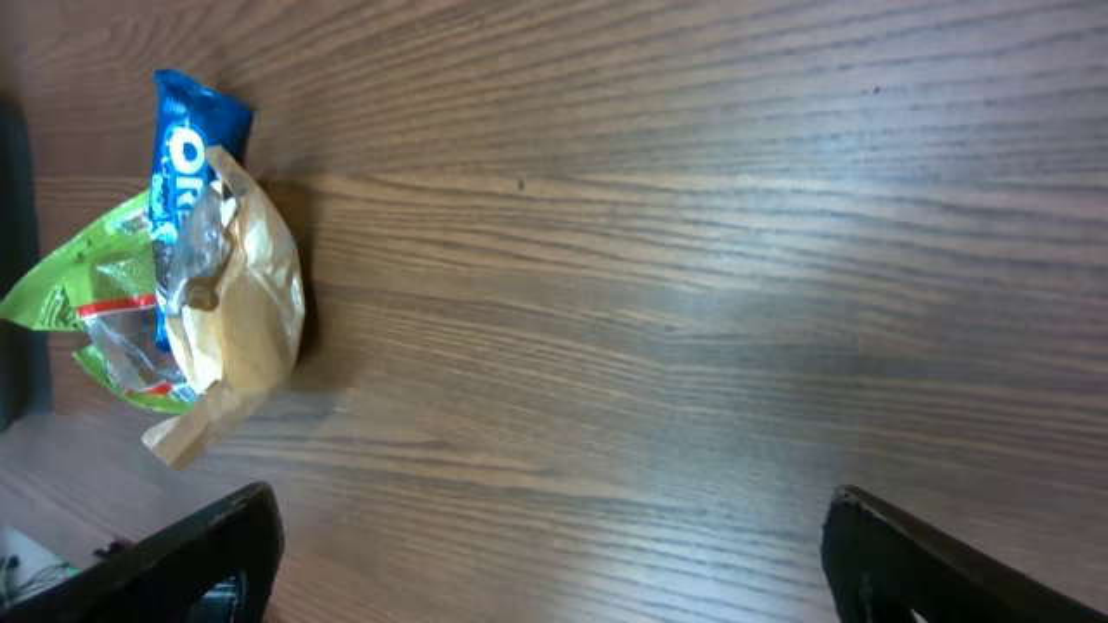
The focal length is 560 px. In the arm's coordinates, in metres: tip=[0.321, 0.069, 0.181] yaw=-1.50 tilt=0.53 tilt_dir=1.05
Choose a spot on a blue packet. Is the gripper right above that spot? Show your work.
Blue packet: at (205, 118)
Going straight down, the gripper lands at: (728, 331)
Error right in the picture ~ -0.343 m
Error up in the picture ~ 0.120 m
Picture right, in the arm's axes = (cos(yaw), sin(yaw)) = (cos(-1.50), sin(-1.50)) = (0.071, -0.997)
Picture up, in the arm's axes = (-sin(yaw), cos(yaw)) = (0.997, 0.071)
Move = error right * picture right + error up * picture up = -0.343 * (0.071, -0.997) + 0.120 * (0.997, 0.071) = (0.095, 0.350) m
Target = tip + move = (0.321, 0.069) + (0.095, 0.350) = (0.416, 0.419) m
Distance to move = sqrt(0.095**2 + 0.350**2) = 0.363 m
Lined up (within 0.02 m)? 0.363 >= 0.02, so no
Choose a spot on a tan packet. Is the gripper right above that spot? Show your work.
Tan packet: at (236, 327)
Going straight down, the gripper lands at: (728, 331)
Error right in the picture ~ -0.277 m
Error up in the picture ~ -0.013 m
Picture right, in the arm's axes = (cos(yaw), sin(yaw)) = (cos(-1.50), sin(-1.50)) = (0.071, -0.997)
Picture up, in the arm's axes = (-sin(yaw), cos(yaw)) = (0.997, 0.071)
Move = error right * picture right + error up * picture up = -0.277 * (0.071, -0.997) + (-0.013) * (0.997, 0.071) = (-0.033, 0.275) m
Target = tip + move = (0.321, 0.069) + (-0.033, 0.275) = (0.288, 0.344) m
Distance to move = sqrt((-0.033)**2 + 0.275**2) = 0.277 m
Lined up (within 0.02 m)? 0.277 >= 0.02, so no
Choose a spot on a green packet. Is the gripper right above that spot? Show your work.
Green packet: at (87, 288)
Going straight down, the gripper lands at: (728, 331)
Error right in the picture ~ -0.430 m
Error up in the picture ~ 0.002 m
Picture right, in the arm's axes = (cos(yaw), sin(yaw)) = (cos(-1.50), sin(-1.50)) = (0.071, -0.997)
Picture up, in the arm's axes = (-sin(yaw), cos(yaw)) = (0.997, 0.071)
Move = error right * picture right + error up * picture up = -0.430 * (0.071, -0.997) + 0.002 * (0.997, 0.071) = (-0.029, 0.429) m
Target = tip + move = (0.321, 0.069) + (-0.029, 0.429) = (0.292, 0.498) m
Distance to move = sqrt((-0.029)**2 + 0.429**2) = 0.430 m
Lined up (within 0.02 m)? 0.430 >= 0.02, so no
